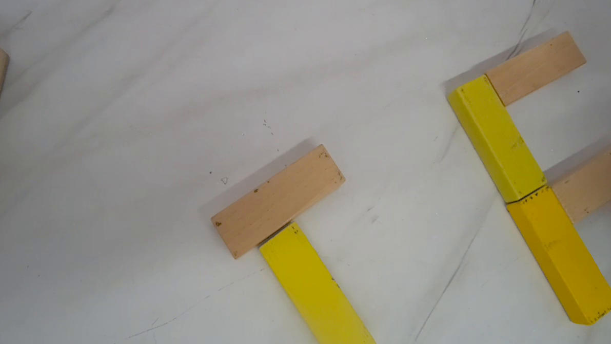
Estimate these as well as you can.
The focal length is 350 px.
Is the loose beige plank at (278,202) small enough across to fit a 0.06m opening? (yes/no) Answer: Yes.
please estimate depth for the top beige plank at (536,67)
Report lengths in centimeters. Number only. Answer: 27.3
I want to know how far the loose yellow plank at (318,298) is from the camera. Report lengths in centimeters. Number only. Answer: 21.7
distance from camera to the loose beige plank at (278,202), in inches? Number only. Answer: 8.9
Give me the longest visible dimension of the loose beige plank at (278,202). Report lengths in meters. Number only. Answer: 0.088
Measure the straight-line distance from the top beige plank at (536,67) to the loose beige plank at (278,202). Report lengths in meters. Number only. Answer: 0.230
